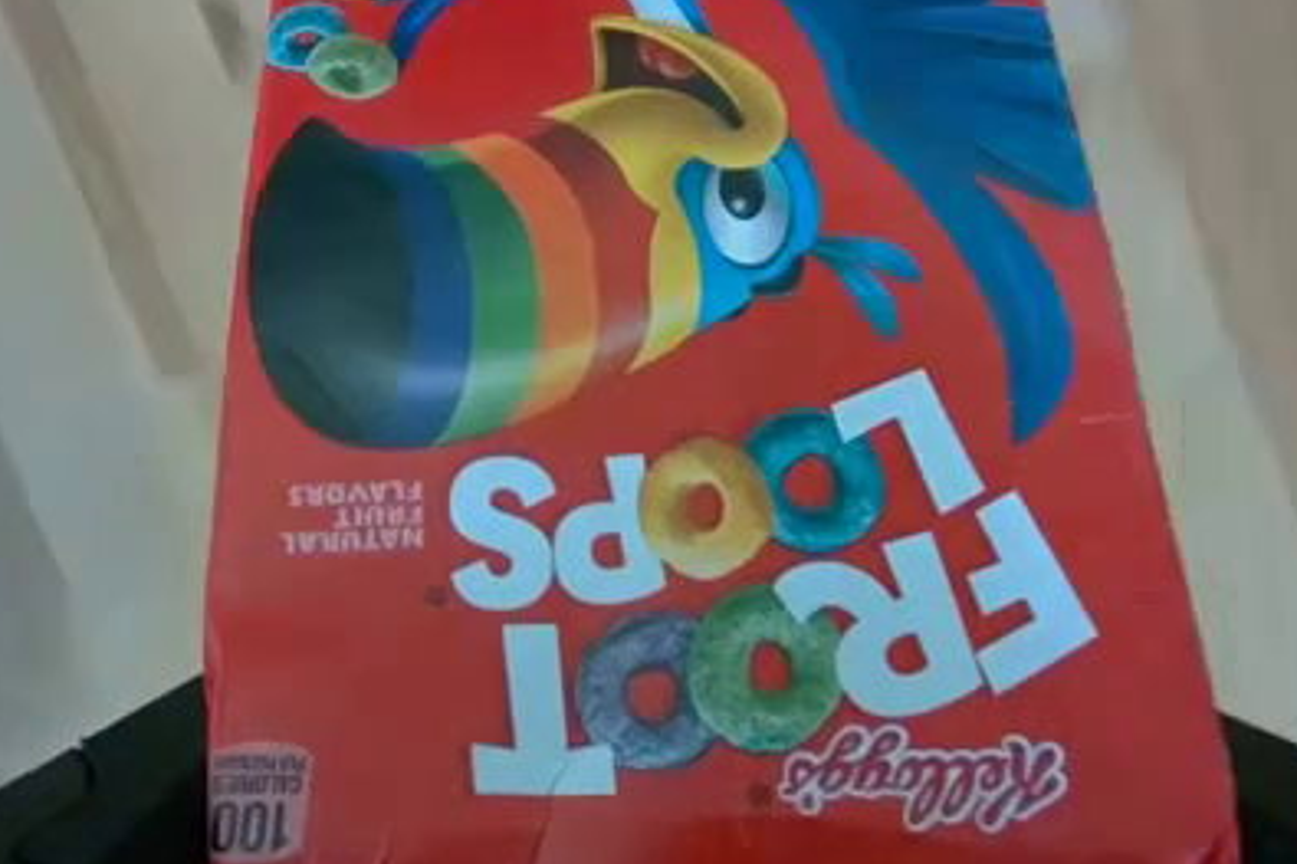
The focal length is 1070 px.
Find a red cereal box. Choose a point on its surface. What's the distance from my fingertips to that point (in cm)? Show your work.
Where the fingertips would meet: at (662, 663), depth ≈ 11.0 cm
Red cereal box: at (710, 698), depth ≈ 7.0 cm
Forward = object depth − fingertip depth = 7.0 − 11.0 = -4.0 cm
Right of the fingertips ≈ 0.0 cm
Down from the fingertips ≈ -0.5 cm
Distance = √(forward² + right² + down²) = √((-4.0)² + 0.0² + (-0.5)²) = 4.0 cm
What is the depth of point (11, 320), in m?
0.248
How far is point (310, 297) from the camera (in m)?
0.083
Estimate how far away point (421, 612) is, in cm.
7.3
